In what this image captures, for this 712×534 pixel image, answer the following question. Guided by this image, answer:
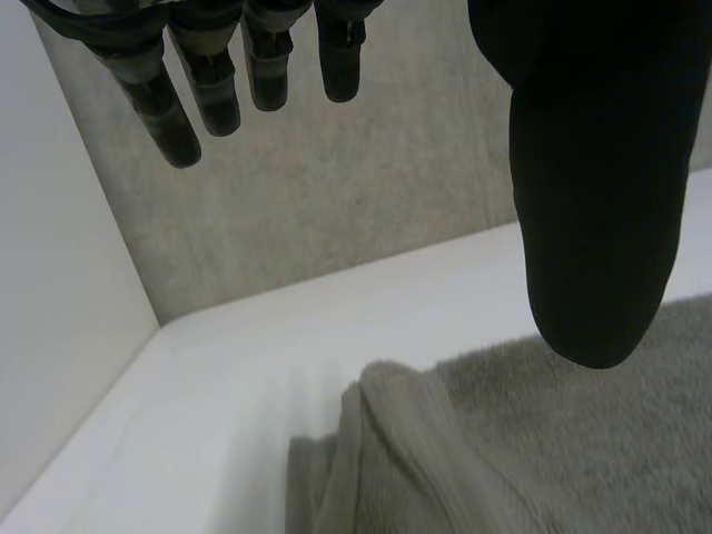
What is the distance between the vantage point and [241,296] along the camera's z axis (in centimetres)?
70.5

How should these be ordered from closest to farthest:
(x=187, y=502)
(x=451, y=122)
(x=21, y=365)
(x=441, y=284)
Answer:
(x=187, y=502) → (x=21, y=365) → (x=441, y=284) → (x=451, y=122)

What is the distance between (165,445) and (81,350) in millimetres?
195

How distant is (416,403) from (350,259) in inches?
16.15

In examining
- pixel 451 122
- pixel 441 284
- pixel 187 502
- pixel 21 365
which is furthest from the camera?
pixel 451 122

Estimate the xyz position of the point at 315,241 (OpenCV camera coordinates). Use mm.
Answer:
(-66, -46, 695)

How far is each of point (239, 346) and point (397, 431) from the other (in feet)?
0.915

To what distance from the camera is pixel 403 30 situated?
627 millimetres

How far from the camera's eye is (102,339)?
20.46 inches

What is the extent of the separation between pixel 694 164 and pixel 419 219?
1.581 ft

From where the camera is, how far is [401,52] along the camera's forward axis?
0.635 meters

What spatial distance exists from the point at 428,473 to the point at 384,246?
482mm

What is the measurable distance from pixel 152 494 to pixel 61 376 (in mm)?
207

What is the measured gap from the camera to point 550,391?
29.6cm

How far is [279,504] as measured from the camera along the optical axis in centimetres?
26.2

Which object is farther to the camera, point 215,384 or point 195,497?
point 215,384

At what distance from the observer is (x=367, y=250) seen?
2.323 ft

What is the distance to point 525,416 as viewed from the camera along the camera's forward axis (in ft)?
0.917

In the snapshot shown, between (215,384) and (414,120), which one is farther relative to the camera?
(414,120)

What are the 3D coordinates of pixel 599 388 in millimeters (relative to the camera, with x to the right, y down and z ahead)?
(160, 78, 287)

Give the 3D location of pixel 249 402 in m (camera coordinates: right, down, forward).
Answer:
(-0.095, 0.117, 0.388)

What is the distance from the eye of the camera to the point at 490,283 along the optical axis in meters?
0.500

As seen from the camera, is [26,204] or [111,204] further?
[111,204]
